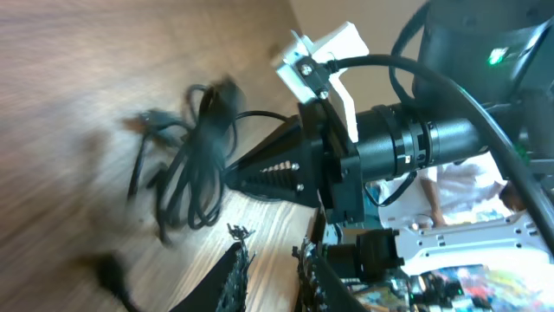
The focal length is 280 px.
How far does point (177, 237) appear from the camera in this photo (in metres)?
0.276

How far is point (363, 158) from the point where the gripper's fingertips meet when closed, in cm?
12.8

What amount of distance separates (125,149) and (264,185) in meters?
0.129

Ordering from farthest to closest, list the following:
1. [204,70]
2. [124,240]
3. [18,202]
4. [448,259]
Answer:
[448,259]
[204,70]
[124,240]
[18,202]

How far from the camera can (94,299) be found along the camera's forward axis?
20.0cm

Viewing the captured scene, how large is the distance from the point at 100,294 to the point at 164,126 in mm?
159

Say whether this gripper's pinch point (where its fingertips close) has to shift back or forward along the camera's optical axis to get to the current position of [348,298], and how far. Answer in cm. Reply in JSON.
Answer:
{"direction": "back", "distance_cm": 3.5}

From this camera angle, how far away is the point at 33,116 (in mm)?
191

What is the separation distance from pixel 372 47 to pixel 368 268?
0.616 meters

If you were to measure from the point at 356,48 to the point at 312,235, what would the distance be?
1.496ft

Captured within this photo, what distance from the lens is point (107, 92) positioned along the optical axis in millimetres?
244

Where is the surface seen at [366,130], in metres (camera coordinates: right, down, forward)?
(0.065, -0.019, 0.204)

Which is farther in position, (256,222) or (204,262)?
(256,222)

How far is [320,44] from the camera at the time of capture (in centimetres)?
16.7

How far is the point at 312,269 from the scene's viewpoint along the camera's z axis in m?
0.076

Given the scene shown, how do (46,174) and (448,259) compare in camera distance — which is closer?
(46,174)

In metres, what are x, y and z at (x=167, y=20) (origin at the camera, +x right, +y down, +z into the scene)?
(-0.131, -0.162, 0.332)

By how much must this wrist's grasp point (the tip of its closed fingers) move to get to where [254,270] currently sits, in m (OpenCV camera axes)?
(-0.029, 0.119, 0.281)

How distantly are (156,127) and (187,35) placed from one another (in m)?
0.146

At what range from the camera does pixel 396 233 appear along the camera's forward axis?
0.460m

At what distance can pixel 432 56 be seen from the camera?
0.541 feet

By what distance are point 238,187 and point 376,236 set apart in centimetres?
33.6

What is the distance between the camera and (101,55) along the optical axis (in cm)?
24.6

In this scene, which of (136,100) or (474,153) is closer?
(474,153)

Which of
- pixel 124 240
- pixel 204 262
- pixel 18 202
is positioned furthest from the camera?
pixel 204 262

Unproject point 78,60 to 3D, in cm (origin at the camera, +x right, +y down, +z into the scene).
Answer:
(-16.3, -7.9, 22.8)

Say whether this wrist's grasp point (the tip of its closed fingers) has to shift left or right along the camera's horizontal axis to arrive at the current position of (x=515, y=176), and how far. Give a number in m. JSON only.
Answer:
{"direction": "right", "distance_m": 0.107}
